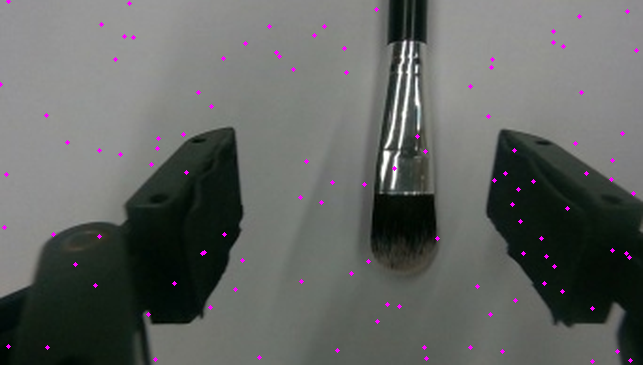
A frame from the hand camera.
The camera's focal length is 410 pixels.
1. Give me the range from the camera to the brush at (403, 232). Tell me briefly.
12.3 centimeters from the camera.
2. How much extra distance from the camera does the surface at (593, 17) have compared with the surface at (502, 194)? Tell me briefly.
2.7 centimeters.
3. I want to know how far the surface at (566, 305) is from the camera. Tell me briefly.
Estimated at 7.4 centimeters.
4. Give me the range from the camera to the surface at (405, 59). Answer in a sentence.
The depth is 12.6 centimeters.
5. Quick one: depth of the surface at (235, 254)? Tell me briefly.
Somewhere near 13.9 centimeters.
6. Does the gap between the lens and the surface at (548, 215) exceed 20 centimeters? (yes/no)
No.
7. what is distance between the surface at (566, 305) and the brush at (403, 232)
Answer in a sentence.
I get 5.4 centimeters.
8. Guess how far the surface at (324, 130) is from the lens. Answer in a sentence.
The surface at (324, 130) sits about 13.5 centimeters away.
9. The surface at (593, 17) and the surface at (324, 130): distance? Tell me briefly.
Best guess: 9.2 centimeters.
